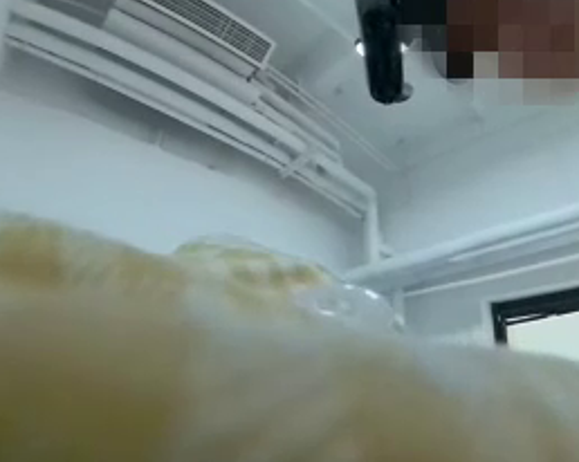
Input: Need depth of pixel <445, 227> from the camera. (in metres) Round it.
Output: The camera is 2.61m from pixel <445, 227>.
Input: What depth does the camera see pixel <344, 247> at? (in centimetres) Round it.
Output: Close to 327cm.
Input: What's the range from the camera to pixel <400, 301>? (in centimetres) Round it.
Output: It's roughly 272cm from the lens.
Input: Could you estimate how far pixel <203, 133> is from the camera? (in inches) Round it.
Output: 101in, roughly.
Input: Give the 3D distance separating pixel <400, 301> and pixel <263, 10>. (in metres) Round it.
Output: Best guess: 2.41m.
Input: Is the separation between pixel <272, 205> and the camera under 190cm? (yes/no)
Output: No
